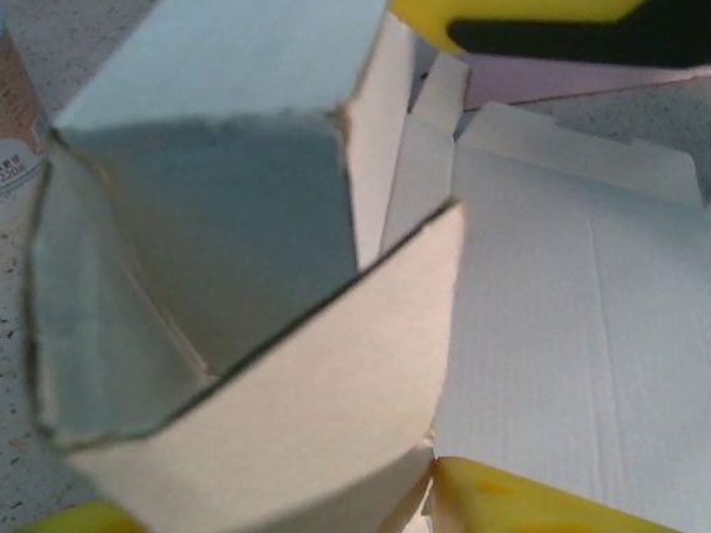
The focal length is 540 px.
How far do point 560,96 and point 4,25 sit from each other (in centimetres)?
28.3

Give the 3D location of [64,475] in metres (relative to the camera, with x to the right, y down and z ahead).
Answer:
(-0.096, 0.069, 0.172)

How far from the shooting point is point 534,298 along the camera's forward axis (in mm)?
230

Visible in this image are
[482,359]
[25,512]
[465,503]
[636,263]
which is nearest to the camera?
[465,503]

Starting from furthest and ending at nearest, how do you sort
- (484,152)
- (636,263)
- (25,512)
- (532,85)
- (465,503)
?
(532,85) > (484,152) > (636,263) > (25,512) > (465,503)

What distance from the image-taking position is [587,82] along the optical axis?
1.082ft

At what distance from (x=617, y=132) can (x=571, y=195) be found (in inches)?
2.49

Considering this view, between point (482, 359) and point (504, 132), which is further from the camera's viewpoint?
point (504, 132)

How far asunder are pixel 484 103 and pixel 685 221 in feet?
0.40

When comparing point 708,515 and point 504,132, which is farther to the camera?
point 504,132

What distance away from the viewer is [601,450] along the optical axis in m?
0.19

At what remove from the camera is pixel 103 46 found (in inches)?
12.71

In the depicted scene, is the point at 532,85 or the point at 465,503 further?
the point at 532,85

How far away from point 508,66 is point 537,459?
9.51 inches

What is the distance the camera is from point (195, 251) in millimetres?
49

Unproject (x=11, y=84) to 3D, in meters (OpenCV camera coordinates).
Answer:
(-0.147, -0.078, 0.229)

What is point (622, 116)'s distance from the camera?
0.31 meters

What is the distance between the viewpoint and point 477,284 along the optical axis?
0.23m

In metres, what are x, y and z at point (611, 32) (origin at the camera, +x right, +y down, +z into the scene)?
(0.036, -0.033, 0.079)

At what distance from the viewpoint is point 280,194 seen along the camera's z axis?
44 mm

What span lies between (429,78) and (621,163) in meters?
0.11

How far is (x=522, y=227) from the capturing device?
0.836 ft
